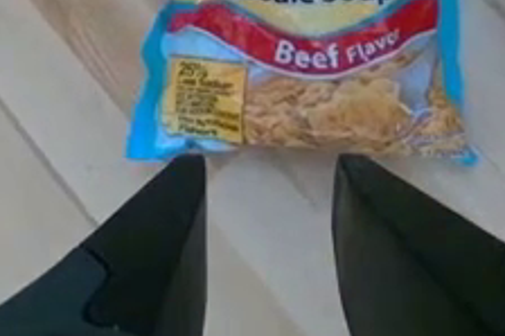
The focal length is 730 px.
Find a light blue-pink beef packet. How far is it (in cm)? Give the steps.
Location: (305, 30)
Opposite edges: (158, 15), (456, 15)
Span in pixels = 456 - 158 = 298 px
Physical span ≈ 12.3 cm
Distance from the camera = focal length * physical span / span in pixels = 730 * 12.3 / 298 = 30.1 cm
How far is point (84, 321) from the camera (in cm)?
6.0
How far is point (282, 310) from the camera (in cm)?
31.7
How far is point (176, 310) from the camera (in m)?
0.072
